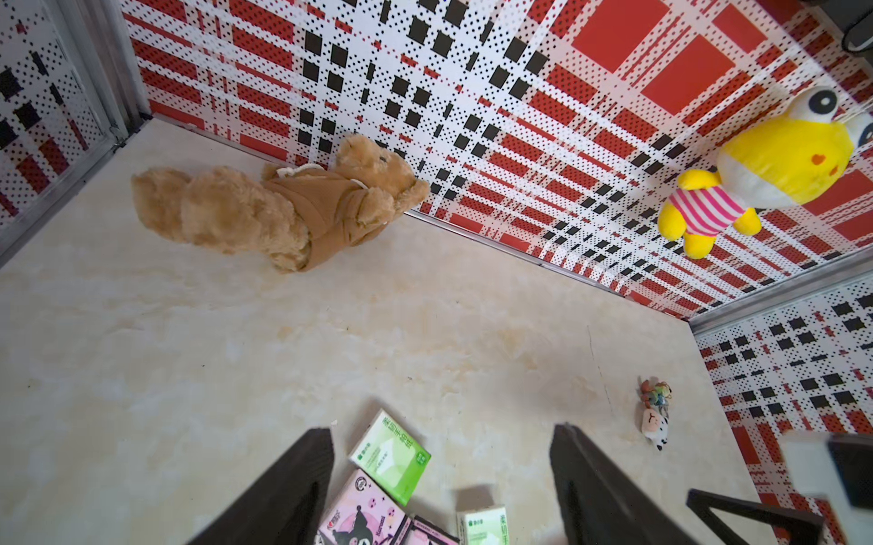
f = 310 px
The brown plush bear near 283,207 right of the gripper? no
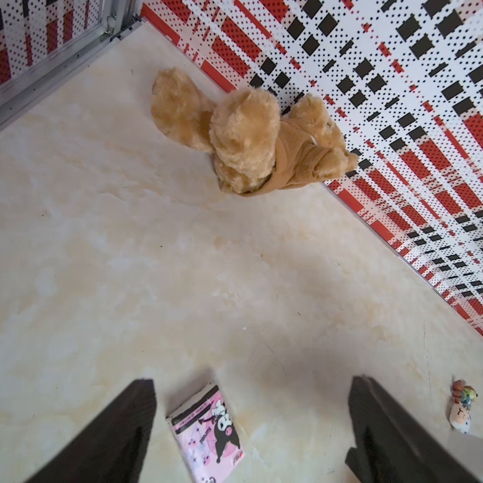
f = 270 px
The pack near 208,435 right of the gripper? no
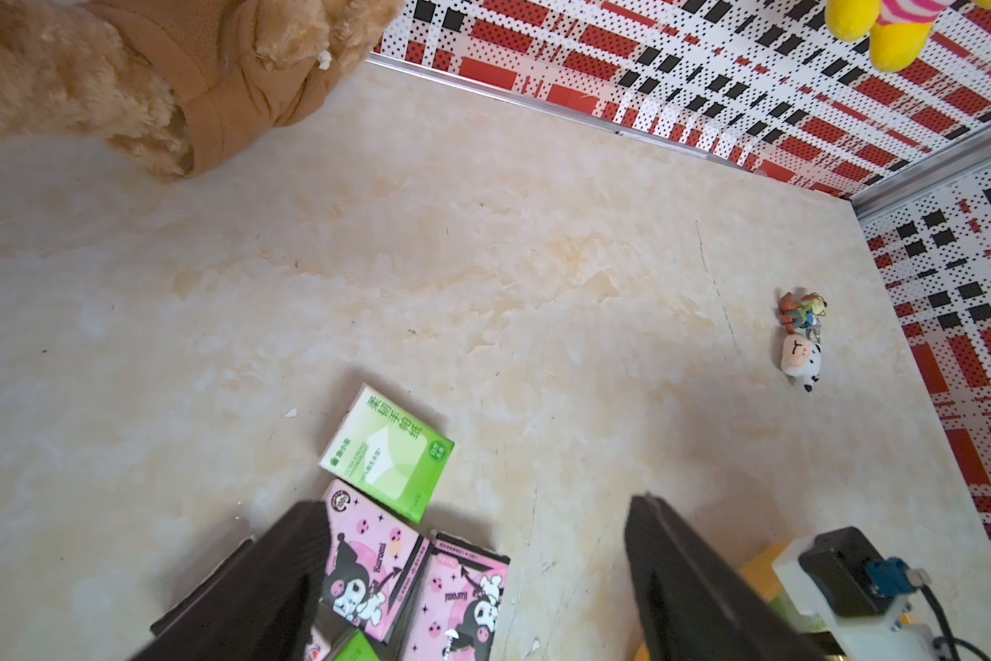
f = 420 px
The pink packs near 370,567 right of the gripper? no
